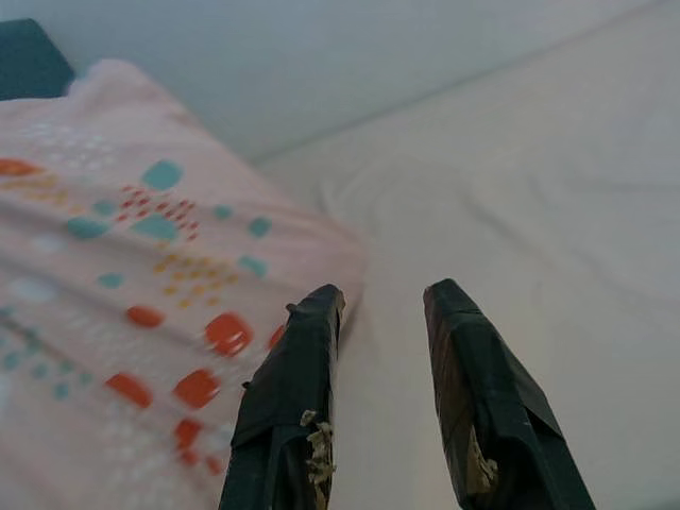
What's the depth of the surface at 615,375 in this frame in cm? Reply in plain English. The distance between the camera and the surface at 615,375 comes out to 37.4 cm.
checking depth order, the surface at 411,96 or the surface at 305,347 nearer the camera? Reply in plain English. Of the surface at 411,96 and the surface at 305,347, the camera is closer to the surface at 305,347.
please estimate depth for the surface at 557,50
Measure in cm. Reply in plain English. The z-distance from the camera to the surface at 557,50 is 91.5 cm.
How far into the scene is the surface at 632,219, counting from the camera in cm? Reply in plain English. The surface at 632,219 appears at a camera distance of 49.0 cm.
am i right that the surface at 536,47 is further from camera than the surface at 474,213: yes
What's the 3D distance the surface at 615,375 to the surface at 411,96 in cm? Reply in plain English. The surface at 615,375 and the surface at 411,96 are 74.7 cm apart.
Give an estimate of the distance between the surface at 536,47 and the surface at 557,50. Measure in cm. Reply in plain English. Going straight from the surface at 536,47 to the surface at 557,50 covers 4.4 cm.
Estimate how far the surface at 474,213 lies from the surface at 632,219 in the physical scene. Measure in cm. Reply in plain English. The distance from the surface at 632,219 to the surface at 474,213 is 18.8 cm.
